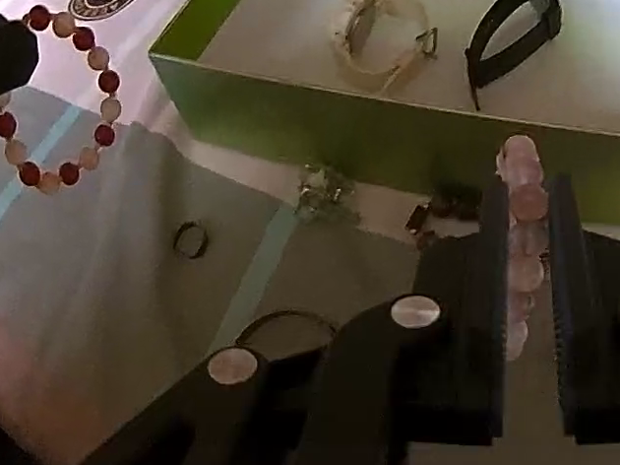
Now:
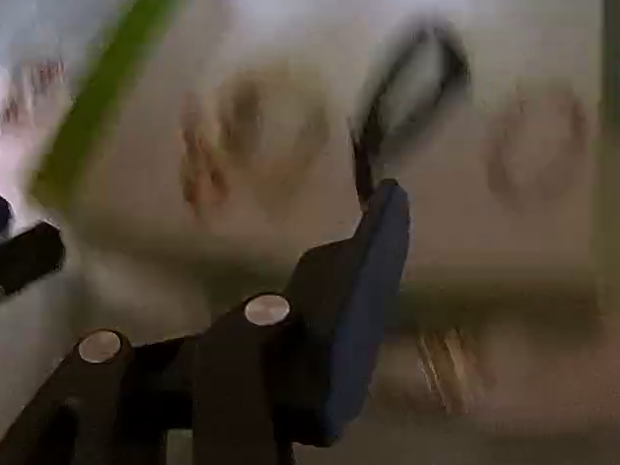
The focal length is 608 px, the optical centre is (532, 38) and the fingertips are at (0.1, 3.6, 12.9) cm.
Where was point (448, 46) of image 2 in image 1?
out of view
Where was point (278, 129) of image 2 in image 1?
[393, 39]
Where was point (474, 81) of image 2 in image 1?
[565, 29]
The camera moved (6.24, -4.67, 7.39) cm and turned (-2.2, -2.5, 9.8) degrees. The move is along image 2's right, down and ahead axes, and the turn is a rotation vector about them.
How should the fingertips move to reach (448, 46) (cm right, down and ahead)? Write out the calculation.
Same point in image 1: out of view, so can't triangulate
Estimated depth ≈ 32.5 cm
Right of the camera = (x - centre x) × depth / focal length = (448 - 532) × 32.5 / 608 = -4.5 cm
Down from the camera = (y - centre y) × depth / focal length = (46 - 38) × 32.5 / 608 = 0.4 cm
Offset = (right, down, depth) - fingertips = (-4.5, 0.4, 32.5) - (0.1, 3.6, 12.9) = (-4.6, -3.2, 19.6) cm
Between the fingers? no
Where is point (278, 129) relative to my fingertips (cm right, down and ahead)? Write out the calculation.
Same point in image 1: (393, 39)
Lens distortion: too large to triangulate
Estimated depth ≈ 29.7 cm
Right of the camera ≈ -13.4 cm
Down from the camera ≈ 4.8 cm
Offset = (right, down, depth) - fingertips = (-13.4, 4.8, 29.7) - (0.1, 3.6, 12.9) = (-13.5, 1.2, 16.8) cm
Between the fingers? no
